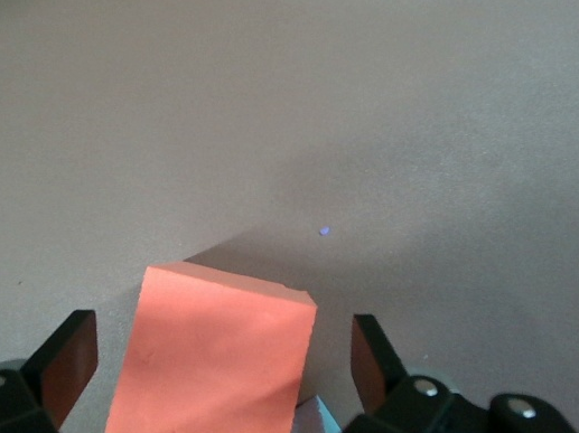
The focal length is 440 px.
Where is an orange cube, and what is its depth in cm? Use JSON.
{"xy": [215, 359], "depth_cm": 14.9}
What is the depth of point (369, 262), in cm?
20.7
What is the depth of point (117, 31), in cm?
23.7
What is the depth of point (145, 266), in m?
0.214
